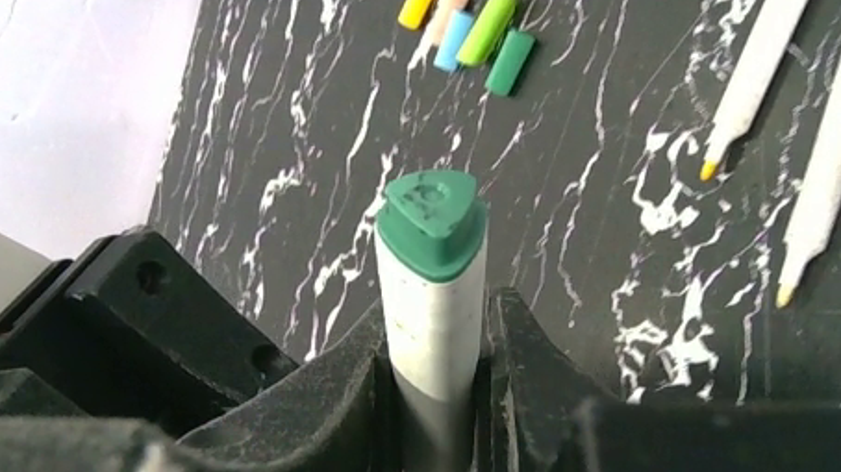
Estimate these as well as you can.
gripper opening for the teal cap at pixel [434, 217]: 1.4 cm
the teal cap at pixel [434, 217] distance from viewpoint: 9.0 cm
